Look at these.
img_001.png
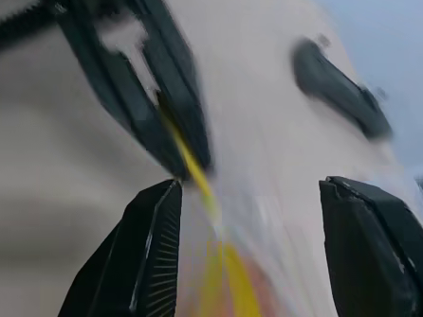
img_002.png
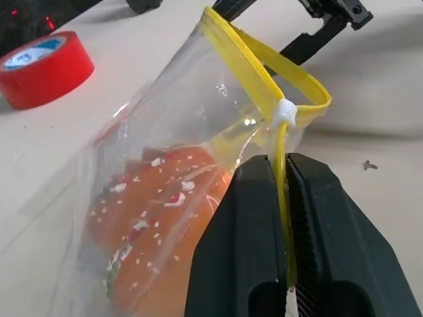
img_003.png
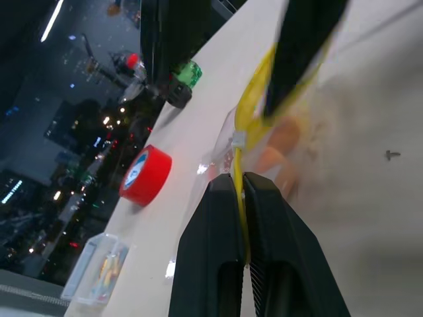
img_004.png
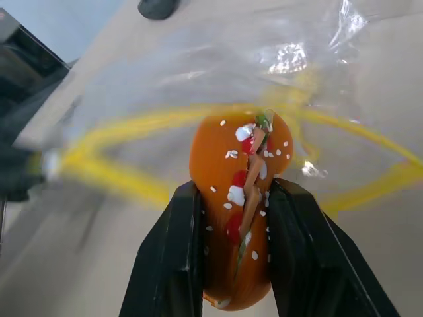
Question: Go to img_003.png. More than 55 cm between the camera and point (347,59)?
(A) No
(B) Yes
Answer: (A) No

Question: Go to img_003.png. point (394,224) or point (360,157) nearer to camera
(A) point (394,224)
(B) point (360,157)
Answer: (A) point (394,224)

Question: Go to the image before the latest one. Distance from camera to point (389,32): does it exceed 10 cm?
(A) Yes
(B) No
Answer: (A) Yes

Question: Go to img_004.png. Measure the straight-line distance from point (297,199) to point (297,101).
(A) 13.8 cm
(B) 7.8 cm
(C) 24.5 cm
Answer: (A) 13.8 cm

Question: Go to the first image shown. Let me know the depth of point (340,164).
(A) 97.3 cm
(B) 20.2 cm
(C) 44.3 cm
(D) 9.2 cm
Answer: (C) 44.3 cm

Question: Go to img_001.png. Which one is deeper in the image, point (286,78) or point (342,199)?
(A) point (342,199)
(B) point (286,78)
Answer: (B) point (286,78)

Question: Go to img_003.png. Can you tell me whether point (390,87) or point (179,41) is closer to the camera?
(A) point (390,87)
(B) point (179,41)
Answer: (B) point (179,41)

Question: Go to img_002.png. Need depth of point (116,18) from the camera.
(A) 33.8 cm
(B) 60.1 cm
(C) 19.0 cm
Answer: (B) 60.1 cm

